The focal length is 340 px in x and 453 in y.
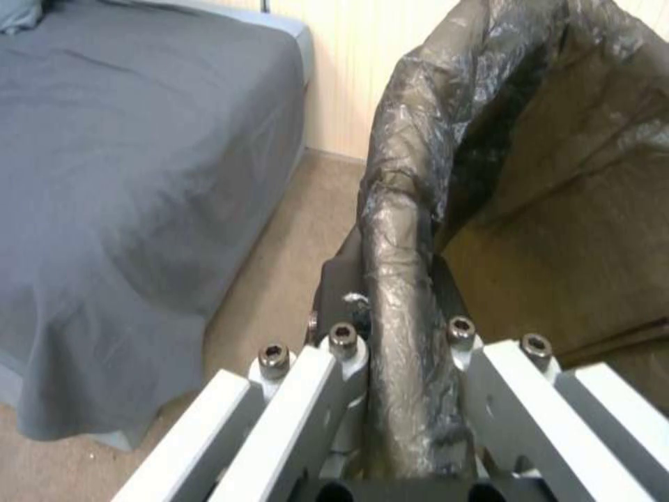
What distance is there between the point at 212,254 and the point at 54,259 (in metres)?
0.213

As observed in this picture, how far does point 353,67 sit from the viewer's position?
92.6 cm

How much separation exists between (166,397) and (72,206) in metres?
0.194

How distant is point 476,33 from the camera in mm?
110

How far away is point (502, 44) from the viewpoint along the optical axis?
0.115 metres

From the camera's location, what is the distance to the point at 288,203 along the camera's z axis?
3.012ft

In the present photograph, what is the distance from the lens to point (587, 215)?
18.3 cm

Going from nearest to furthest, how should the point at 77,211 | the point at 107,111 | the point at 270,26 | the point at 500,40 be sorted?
the point at 500,40
the point at 77,211
the point at 107,111
the point at 270,26

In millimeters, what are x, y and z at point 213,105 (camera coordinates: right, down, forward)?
(-196, -180, 543)

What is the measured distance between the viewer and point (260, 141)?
0.636 m

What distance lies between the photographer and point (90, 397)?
0.368 m

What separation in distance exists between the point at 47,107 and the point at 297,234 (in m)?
0.495

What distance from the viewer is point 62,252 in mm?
333

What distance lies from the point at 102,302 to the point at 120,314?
0.066 feet

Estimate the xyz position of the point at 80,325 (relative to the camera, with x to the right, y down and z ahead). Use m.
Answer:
(-0.252, 0.051, 0.334)

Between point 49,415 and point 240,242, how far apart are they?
323 mm

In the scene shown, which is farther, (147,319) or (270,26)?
(270,26)

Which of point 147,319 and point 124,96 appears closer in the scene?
point 147,319

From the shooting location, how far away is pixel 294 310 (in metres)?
0.698

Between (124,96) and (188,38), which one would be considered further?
(188,38)

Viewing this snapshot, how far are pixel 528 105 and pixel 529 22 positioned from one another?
0.126 feet

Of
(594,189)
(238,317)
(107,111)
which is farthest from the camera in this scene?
(238,317)

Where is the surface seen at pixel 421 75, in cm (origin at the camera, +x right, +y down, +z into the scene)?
(2.6, -4.1, 10.3)
